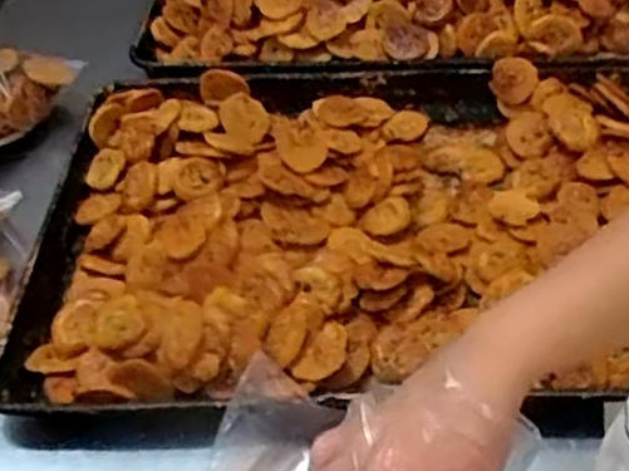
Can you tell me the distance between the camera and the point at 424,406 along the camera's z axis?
465 mm

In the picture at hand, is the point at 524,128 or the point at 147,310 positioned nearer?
the point at 147,310

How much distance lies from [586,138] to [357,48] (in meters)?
0.287

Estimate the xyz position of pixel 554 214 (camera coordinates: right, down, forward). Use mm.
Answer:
(228, -20, 778)

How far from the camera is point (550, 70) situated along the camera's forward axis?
35.22 inches

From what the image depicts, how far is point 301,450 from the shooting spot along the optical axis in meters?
0.687

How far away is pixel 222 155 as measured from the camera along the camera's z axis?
2.779 feet

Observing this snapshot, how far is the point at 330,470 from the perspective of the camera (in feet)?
1.651

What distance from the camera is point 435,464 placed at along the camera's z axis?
452mm

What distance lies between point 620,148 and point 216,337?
1.396 ft

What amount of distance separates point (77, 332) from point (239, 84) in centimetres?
33.4

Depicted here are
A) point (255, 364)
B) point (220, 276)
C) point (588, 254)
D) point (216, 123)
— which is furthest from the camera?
point (216, 123)

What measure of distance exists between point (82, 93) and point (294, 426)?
513 millimetres

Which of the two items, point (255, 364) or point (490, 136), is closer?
point (255, 364)

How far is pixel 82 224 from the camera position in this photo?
0.863 meters

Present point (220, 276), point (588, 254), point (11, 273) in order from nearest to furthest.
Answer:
point (588, 254), point (220, 276), point (11, 273)

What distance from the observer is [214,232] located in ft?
2.538

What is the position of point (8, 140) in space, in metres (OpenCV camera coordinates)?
(-0.327, -0.103, 0.944)

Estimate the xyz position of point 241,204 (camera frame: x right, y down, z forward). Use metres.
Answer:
(-0.069, -0.030, 0.816)

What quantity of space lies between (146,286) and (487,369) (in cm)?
39.7

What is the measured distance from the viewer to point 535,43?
0.916 m

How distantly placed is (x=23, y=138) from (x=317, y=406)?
0.490 m
